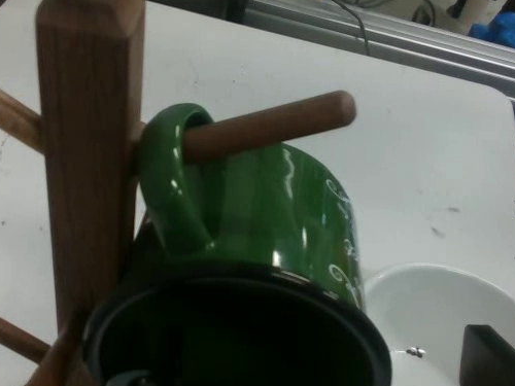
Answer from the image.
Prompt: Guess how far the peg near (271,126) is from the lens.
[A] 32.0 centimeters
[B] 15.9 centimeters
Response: B

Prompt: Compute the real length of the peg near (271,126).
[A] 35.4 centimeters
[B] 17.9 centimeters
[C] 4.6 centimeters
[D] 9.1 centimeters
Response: C

